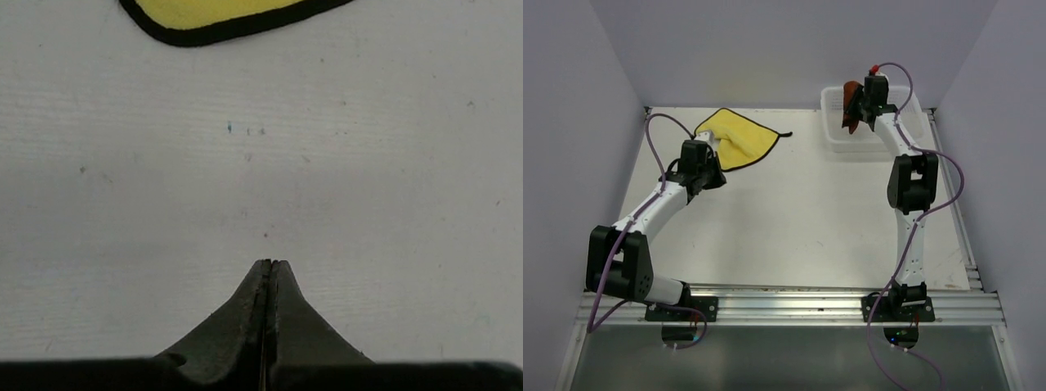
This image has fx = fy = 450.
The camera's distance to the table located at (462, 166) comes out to 280 millimetres.
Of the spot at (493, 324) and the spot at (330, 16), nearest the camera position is the spot at (330, 16).
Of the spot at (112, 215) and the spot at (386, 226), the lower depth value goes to the spot at (112, 215).
